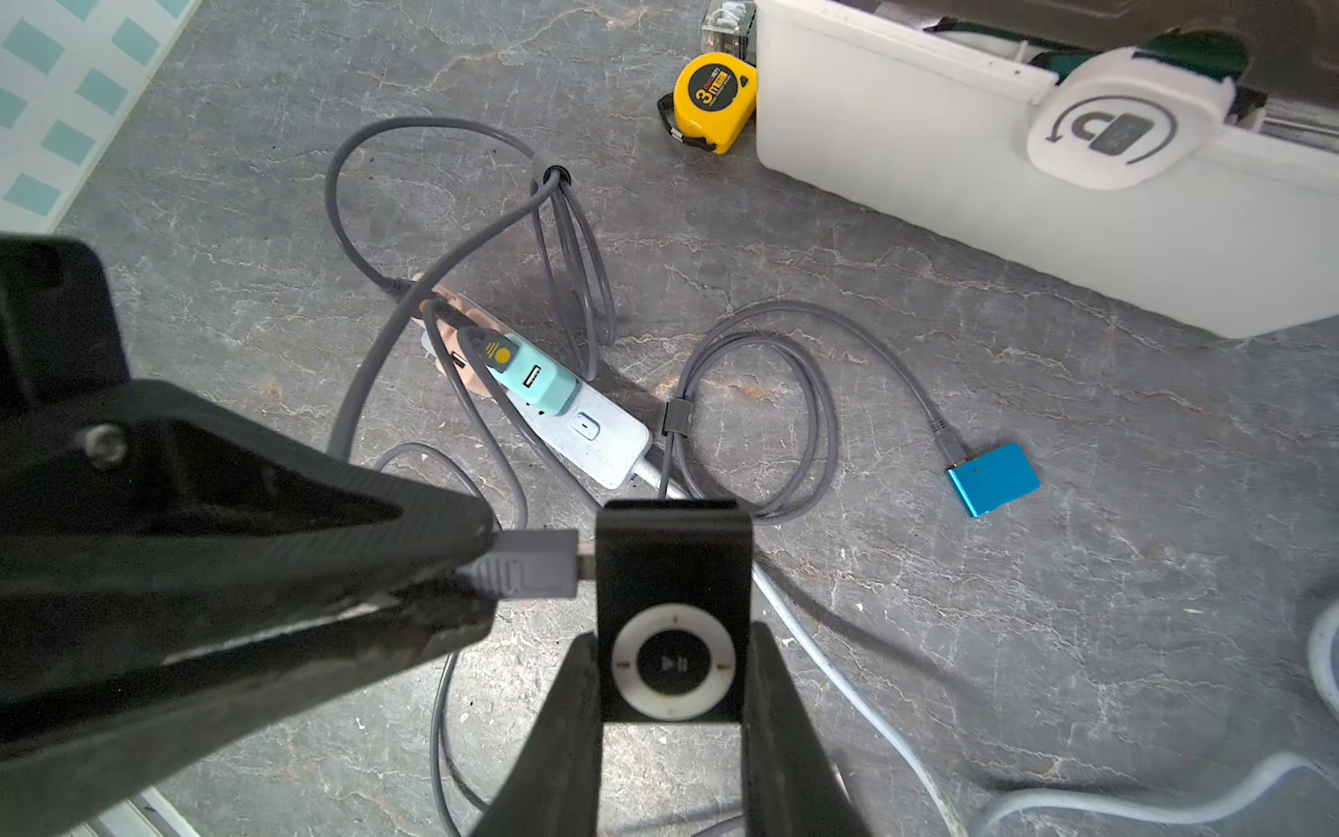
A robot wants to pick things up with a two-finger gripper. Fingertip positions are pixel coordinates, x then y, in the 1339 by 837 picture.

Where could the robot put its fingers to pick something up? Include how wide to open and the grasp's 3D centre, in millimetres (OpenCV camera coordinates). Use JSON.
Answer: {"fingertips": [[926, 481], [1025, 435]], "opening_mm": 63, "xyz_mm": [191, 30, 283]}

